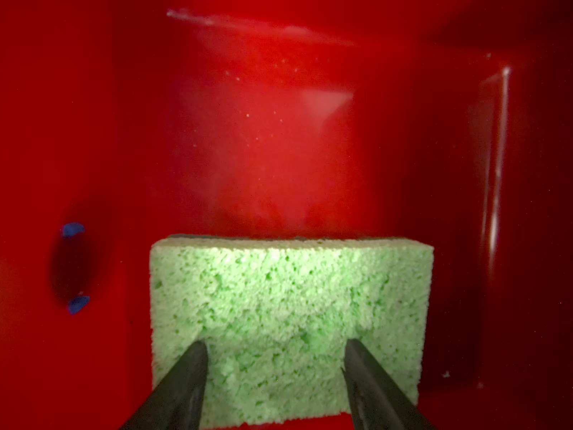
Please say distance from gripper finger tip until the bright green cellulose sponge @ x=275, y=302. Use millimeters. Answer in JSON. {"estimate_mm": 22}
